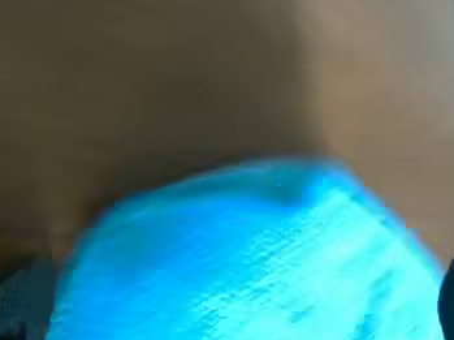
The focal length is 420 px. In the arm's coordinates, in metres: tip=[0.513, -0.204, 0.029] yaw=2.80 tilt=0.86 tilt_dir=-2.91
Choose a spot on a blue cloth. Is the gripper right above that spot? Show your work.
Blue cloth: pixel (255, 265)
Going straight down, the gripper lands at: (160, 247)
Gap right in the image ≈ 0.035 m
Gap up in the image ≈ -0.013 m
Image right, in the arm's axes = (cos(yaw), sin(yaw)) = (cos(2.80), sin(2.80)) = (-0.942, 0.335)
Image up, in the arm's axes = (-sin(yaw), cos(yaw)) = (-0.335, -0.942)
Move = gap right × image right + gap up × image up = 0.035 × (-0.942, 0.335) + (-0.013) × (-0.335, -0.942) = (-0.029, 0.024) m
Goal = tip + move = (0.513, -0.204) + (-0.029, 0.024) = (0.484, -0.180) m
Length of the move = √((-0.029)² + 0.024²) = 0.038 m
Lined up (within 0.02 m)? 0.038 ≥ 0.02, so no
